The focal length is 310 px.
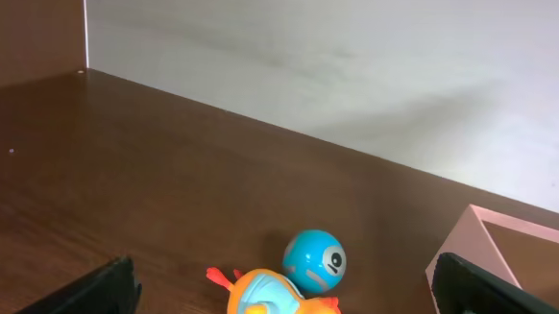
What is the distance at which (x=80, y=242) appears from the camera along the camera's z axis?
294 millimetres

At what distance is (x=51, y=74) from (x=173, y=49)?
0.24 metres

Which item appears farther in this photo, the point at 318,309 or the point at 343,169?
the point at 343,169

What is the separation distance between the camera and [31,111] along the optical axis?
480 millimetres

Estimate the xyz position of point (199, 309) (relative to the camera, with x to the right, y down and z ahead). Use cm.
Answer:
(-6.7, 12.8, 26.0)

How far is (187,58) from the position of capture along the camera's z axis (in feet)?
2.07

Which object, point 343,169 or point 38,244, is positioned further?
point 343,169

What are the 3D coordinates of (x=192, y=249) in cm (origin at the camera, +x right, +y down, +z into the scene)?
(-8.7, 9.3, 31.5)

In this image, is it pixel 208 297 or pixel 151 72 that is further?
pixel 151 72

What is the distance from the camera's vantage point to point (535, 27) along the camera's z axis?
47.3 centimetres

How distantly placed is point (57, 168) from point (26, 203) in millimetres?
67

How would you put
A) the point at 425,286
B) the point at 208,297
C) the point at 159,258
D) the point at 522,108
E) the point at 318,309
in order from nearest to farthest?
the point at 318,309, the point at 208,297, the point at 159,258, the point at 425,286, the point at 522,108

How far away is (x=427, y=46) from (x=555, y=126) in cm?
26.3

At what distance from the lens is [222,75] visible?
2.060 feet

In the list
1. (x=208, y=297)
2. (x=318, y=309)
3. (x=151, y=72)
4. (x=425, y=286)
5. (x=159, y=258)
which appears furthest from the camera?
(x=151, y=72)

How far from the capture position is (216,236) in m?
0.34

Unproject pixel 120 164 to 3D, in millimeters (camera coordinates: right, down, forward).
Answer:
(-207, 10, 412)

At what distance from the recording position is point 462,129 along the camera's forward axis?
556 mm

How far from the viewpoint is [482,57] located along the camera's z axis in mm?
506

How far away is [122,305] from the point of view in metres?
0.09

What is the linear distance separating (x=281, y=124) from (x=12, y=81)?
48.9 centimetres

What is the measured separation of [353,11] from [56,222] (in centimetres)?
51.5

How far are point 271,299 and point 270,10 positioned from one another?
0.50 meters
